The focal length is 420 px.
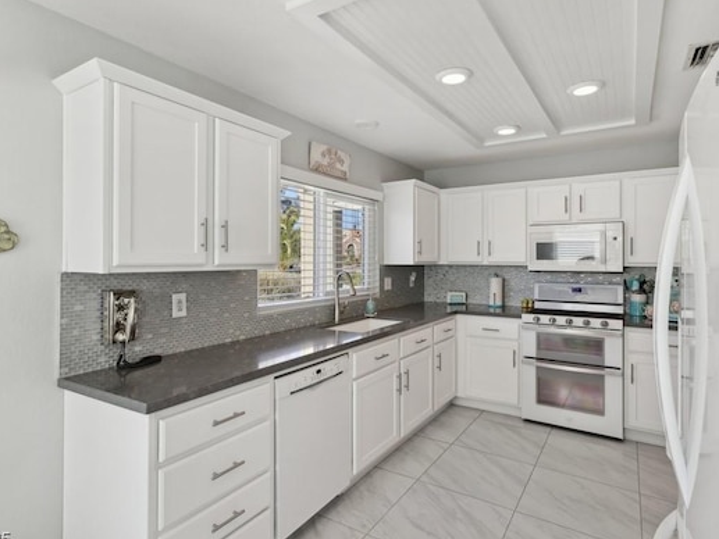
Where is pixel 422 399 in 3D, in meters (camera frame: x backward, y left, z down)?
(-3.33, -0.50, 1.03)

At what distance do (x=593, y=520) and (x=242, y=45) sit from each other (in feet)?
10.1

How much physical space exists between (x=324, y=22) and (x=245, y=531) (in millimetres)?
2231

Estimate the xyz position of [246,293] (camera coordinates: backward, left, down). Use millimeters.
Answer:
(-2644, 693, 148)

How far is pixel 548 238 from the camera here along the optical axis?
377cm

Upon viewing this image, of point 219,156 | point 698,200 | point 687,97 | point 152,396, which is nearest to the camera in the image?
point 698,200

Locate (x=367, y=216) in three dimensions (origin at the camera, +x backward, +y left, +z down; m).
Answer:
(-3.95, -0.09, -0.51)

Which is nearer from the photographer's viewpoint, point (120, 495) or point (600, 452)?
point (120, 495)

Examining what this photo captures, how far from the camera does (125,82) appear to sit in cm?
170

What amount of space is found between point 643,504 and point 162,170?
10.2 ft

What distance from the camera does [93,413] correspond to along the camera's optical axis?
171cm

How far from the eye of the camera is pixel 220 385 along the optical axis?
173 cm

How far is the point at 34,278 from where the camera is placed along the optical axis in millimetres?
1750

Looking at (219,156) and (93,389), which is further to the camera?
(219,156)

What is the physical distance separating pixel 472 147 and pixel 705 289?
10.3 ft

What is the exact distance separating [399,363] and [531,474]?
111cm

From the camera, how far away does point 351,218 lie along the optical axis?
12.3 feet

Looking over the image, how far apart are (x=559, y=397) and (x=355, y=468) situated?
190 centimetres

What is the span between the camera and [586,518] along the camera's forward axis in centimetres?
227

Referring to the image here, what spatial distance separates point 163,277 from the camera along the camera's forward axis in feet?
7.19

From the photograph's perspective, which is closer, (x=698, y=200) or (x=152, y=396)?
(x=698, y=200)

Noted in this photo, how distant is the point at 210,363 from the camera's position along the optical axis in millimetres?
2041

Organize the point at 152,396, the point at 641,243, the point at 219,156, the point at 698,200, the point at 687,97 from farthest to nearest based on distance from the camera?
the point at 641,243 → the point at 687,97 → the point at 219,156 → the point at 152,396 → the point at 698,200
